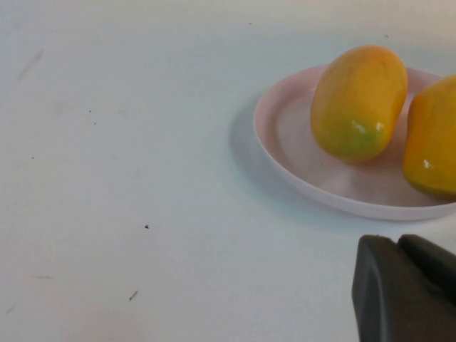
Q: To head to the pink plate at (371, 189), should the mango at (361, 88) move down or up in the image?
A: down
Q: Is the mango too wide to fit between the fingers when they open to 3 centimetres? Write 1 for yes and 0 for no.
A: 1
